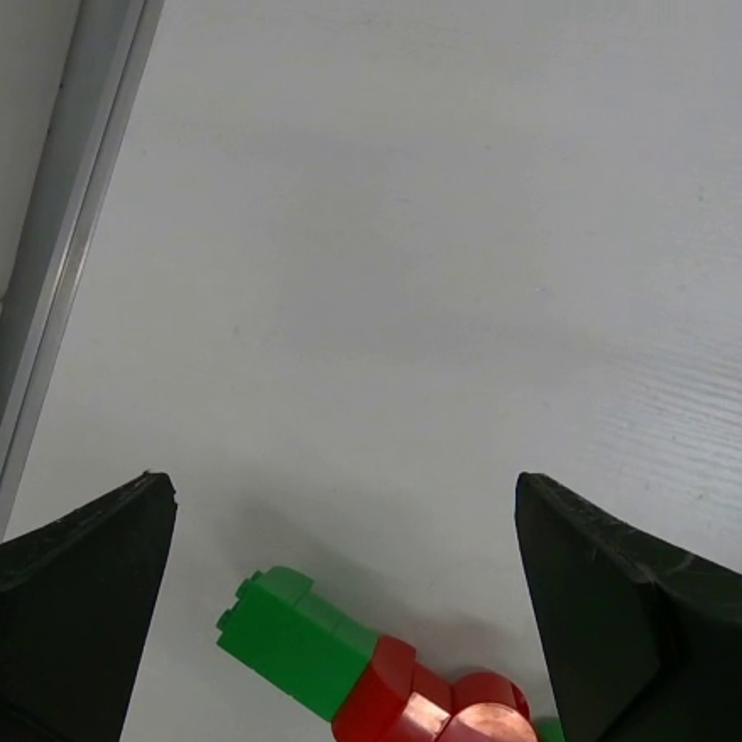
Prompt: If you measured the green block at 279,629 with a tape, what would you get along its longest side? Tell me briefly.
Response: Measured along its longest side, the green block at 279,629 is about 6.2 centimeters.

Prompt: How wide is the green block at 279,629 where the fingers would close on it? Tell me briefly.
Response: A gripper closing on the green block at 279,629 needs an opening of about 4.0 centimeters.

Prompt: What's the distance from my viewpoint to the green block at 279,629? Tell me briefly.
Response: The green block at 279,629 sits 27.5 centimeters from the camera.

